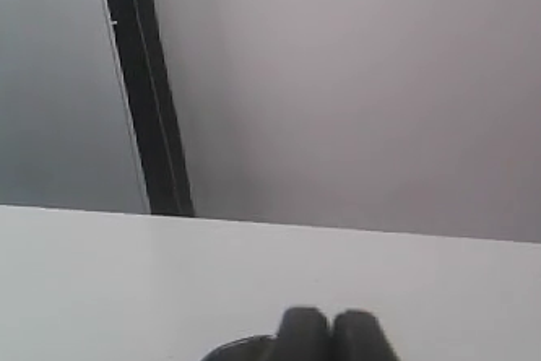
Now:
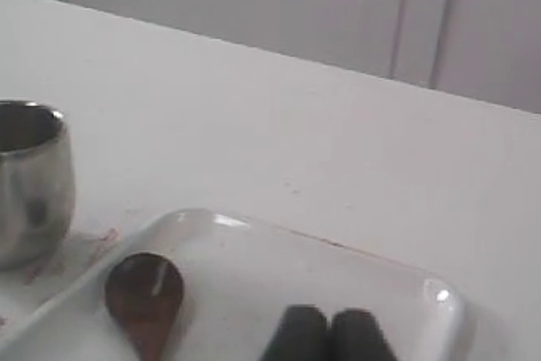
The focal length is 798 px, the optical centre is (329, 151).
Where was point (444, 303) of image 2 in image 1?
out of view
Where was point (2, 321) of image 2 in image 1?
out of view
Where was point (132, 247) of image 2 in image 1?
out of view
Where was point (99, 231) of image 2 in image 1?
out of view
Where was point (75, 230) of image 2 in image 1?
out of view
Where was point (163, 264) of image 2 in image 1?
out of view
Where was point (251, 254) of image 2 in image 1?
out of view
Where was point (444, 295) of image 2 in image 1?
out of view
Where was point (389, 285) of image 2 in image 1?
out of view
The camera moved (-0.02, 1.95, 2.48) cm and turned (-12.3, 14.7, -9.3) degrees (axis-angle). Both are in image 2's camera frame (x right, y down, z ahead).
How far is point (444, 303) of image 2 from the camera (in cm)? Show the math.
Same point in image 1: out of view, so can't triangulate
Depth ~ 46.8 cm
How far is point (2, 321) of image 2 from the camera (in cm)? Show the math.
Same point in image 1: out of view, so can't triangulate
Depth ~ 42.0 cm
